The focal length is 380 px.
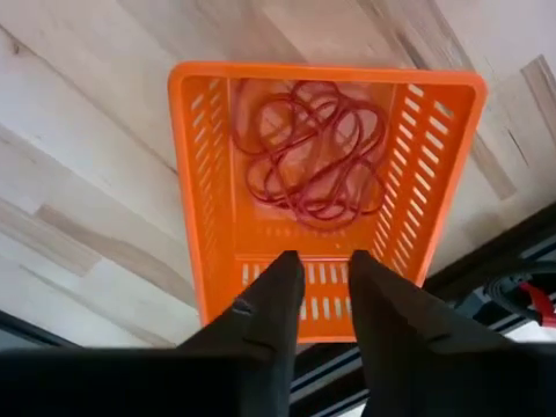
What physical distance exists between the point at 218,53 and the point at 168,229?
4.52 inches

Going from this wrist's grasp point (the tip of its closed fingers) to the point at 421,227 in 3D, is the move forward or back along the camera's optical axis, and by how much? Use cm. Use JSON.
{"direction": "forward", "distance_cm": 6.8}

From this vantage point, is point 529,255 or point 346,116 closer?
point 346,116

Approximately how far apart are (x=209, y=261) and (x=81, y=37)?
0.121 metres

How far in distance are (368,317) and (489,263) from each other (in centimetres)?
19.4

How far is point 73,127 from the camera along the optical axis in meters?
0.204

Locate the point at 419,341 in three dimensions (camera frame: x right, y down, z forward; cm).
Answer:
(2.4, 2.2, 6.1)

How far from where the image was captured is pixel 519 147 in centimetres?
20.3

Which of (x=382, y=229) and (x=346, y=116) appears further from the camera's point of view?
(x=382, y=229)

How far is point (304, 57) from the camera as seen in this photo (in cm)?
17.9

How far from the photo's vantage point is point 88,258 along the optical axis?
0.847 ft

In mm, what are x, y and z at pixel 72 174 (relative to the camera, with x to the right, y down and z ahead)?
(-117, -20, 220)

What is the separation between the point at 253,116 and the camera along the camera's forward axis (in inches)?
7.71

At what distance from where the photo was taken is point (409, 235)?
0.189 m

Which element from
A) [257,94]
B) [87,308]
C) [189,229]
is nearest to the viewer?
[189,229]

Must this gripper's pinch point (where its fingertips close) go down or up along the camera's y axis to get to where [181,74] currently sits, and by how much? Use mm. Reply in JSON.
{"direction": "up", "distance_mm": 62}

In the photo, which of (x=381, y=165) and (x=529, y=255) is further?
(x=529, y=255)

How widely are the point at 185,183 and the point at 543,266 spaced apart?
0.690 ft

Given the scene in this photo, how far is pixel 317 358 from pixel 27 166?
0.238 m

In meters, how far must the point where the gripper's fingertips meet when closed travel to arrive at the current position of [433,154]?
0.085

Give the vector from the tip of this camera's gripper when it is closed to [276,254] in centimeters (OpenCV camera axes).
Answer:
(-1.6, 1.2, 13.9)

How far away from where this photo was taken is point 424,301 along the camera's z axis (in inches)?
2.88

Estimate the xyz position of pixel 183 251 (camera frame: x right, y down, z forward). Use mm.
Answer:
(-62, 29, 253)

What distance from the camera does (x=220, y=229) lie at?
0.683ft

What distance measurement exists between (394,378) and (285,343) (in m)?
0.024

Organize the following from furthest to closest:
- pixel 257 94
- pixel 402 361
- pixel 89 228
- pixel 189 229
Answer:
pixel 89 228 > pixel 257 94 > pixel 189 229 > pixel 402 361

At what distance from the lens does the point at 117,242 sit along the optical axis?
0.818 ft
